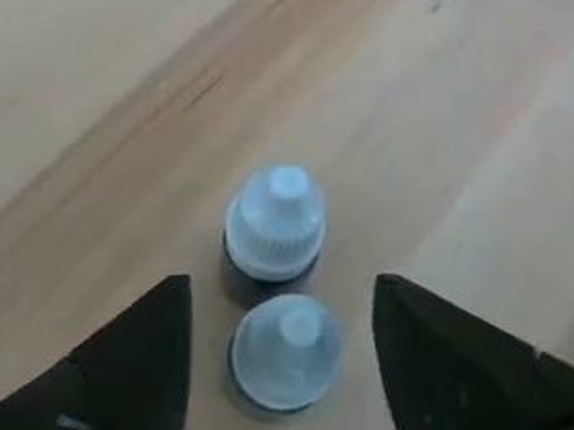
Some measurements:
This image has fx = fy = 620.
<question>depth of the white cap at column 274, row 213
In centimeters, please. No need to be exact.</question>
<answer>10 centimeters</answer>
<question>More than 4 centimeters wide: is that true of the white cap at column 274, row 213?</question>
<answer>No</answer>
